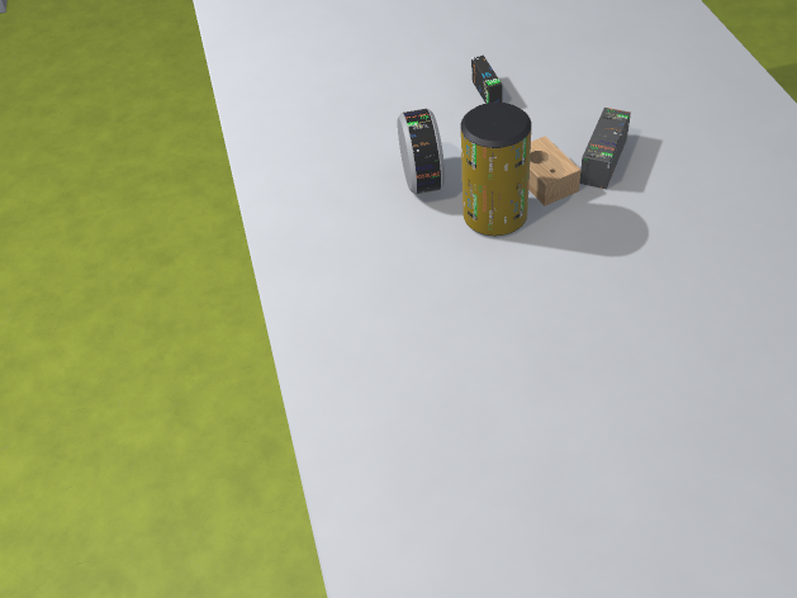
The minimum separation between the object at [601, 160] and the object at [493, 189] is 6.7 centimeters.
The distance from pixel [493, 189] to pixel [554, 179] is 9.0 centimeters.
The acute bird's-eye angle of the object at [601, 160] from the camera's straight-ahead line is 28°.
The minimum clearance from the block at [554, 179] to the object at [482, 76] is 9.9 centimeters.
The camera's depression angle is 48°.
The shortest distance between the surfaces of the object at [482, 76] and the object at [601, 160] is 12.0 centimeters.
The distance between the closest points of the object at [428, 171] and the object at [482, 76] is 10.2 centimeters.
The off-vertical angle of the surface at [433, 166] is 16°.
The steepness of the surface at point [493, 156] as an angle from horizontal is 90°.
